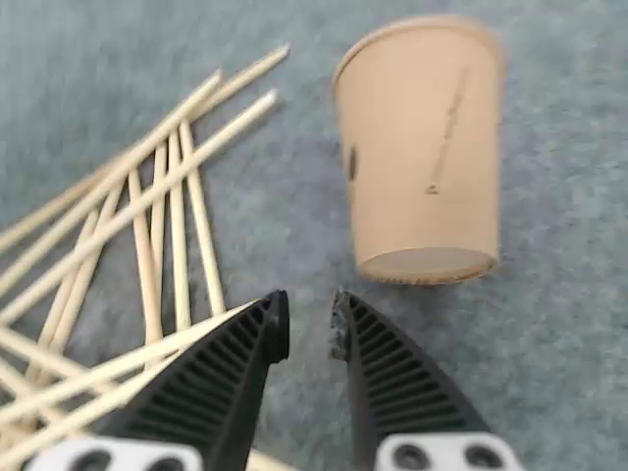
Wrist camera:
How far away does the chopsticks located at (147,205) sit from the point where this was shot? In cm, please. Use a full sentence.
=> The depth of the chopsticks located at (147,205) is 22.2 cm.
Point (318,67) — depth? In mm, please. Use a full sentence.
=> From the lens, point (318,67) is about 257 mm away.
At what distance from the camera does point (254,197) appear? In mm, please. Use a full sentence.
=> Along the camera's viewing axis, point (254,197) is 221 mm out.
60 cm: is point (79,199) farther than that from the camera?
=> Nope.
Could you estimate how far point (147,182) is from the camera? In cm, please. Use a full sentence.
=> The range from the camera to point (147,182) is 23.0 cm.
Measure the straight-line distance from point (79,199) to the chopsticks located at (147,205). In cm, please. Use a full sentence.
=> The distance separating point (79,199) and the chopsticks located at (147,205) is roughly 4.0 cm.
